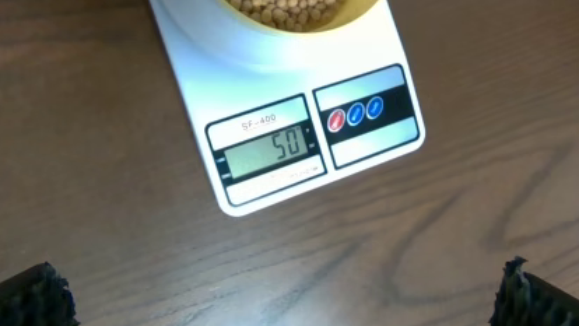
[request] Pick the nearer of the point at (397,59) and the point at (183,21). Return JSON.
[reply] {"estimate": "point at (183,21)"}
[request] Does the point at (147,274) or the point at (571,45) sit farther from the camera? Return JSON.
[reply] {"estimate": "point at (571,45)"}
[request] From where this photo was taken, how far away is the point at (48,105), in cm? Return JSON.
[reply] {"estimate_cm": 27.7}
[request] is the point at (181,109) further away than 70 cm from cam
Return JSON.
[reply] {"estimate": false}
[request] Let me know the depth of the point at (2,157). Give it in cm. Return JSON.
[reply] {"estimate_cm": 27.0}
[request] Roughly how far is the point at (48,105) from the point at (397,59) in the actual scene, in cm? Return JSON.
[reply] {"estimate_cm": 22.8}
[request] From the point at (183,21), how far is the point at (147,274), in cm? Return JSON.
[reply] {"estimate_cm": 15.7}
